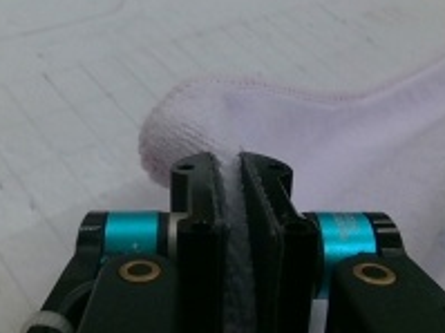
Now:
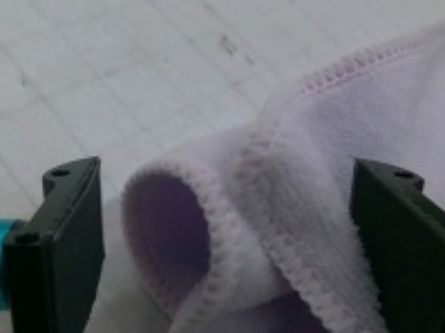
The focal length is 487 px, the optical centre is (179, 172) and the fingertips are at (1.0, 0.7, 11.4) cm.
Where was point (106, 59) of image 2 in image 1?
[100, 182]
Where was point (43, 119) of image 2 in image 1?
[47, 238]
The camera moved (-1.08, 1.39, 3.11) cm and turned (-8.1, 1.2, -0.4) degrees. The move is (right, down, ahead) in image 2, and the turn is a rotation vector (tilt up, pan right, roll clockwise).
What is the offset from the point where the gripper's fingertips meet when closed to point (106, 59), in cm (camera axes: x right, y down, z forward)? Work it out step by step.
Match in image 1: (100, 182)
Lens distortion: small
Corrected for the turn = (100, 182) rotated by (8.1, -1.2, 0.4) degrees = (89, 112)
Parallax in y = 112 - 59 = 53 px
Pixels from centre = 112 - 172 = -60 px
Depth = (focal length * move down - pixels from centre * move ahead) / parallax = (487 * 1.39 - (-60) * 3.11) / 53 = (676.93 - (-186.6)) / 53 = 863.53 / 53 = 16.3 cm
Right of the camera = (x - centre x) * depth / focal length = (106 - 179) * 16.3 / 487 = -2.4 cm
Down from the camera = (y - centre y) * depth / focal length = (59 - 172) * 16.3 / 487 = -3.8 cm
From the fingertips = (right, down, depth) - fingertips = (-2.4, -3.8, 16.3) - (1.0, 0.7, 11.4) = (-3.4, -4.5, 4.9) cm
If I closed now, would that point be between the fingertips? no
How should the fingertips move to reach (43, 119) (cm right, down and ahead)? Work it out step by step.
Match in image 1: (47, 238)
Lens distortion: small
Corrected for the turn = (47, 238) rotated by (8.1, -1.2, 0.4) degrees = (37, 168)
Parallax in y = 168 - 119 = 49 px
Pixels from centre = 168 - 172 = -4 px
Depth = (focal length * move down - pixels from centre * move ahead) / parallax = (487 * 1.39 - (-4) * 3.11) / 49 = (676.93 - (-12.44)) / 49 = 689.37 / 49 = 14.1 cm
Right of the camera = (x - centre x) * depth / focal length = (43 - 179) * 14.1 / 487 = -3.9 cm
Down from the camera = (y - centre y) * depth / focal length = (119 - 172) * 14.1 / 487 = -1.5 cm
From the fingertips = (right, down, depth) - fingertips = (-3.9, -1.5, 14.1) - (1.0, 0.7, 11.4) = (-4.9, -2.2, 2.7) cm
If I closed now, would that point be between the fingertips? no
